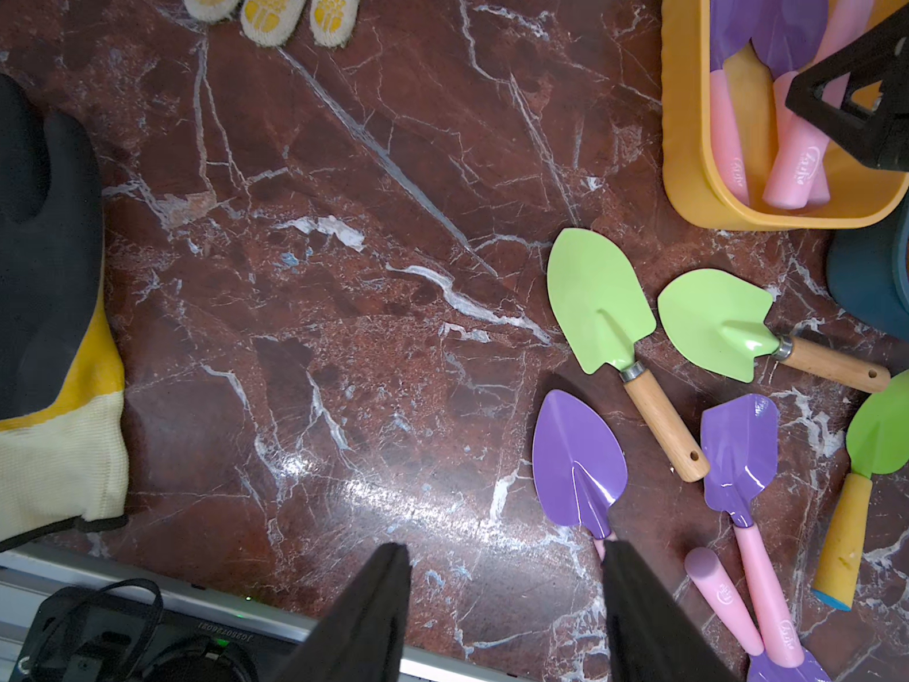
Input: relative to the yellow handle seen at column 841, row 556, is the purple shovel seen at column 581, row 472 left or right in the picture?
Output: Left
Input: Would going 400 mm forward take the gripper's fingertips beyond the purple shovel seen at column 581, row 472? True or false?
Output: True
Input: Looking across the image horizontally, which side of the light green shovel seen at column 596, row 295 are the gripper fingers on?
Output: Left
Input: So if the arm pushes the gripper 200 mm forward, do the fingertips end up past the yellow handle or not? True or false?
Output: True
